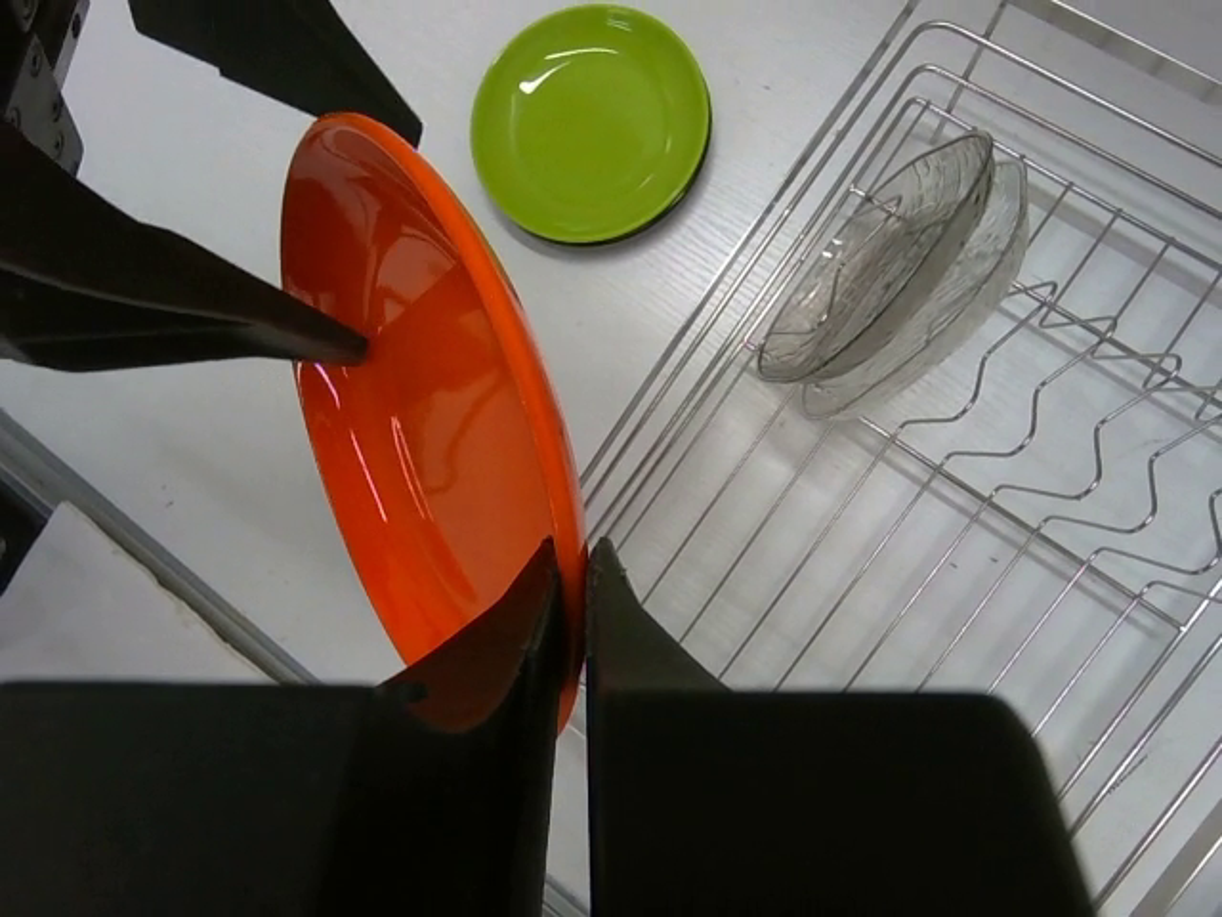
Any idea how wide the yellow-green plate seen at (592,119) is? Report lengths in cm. 15.0 centimeters.
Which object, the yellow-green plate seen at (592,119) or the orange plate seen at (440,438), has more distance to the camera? The yellow-green plate.
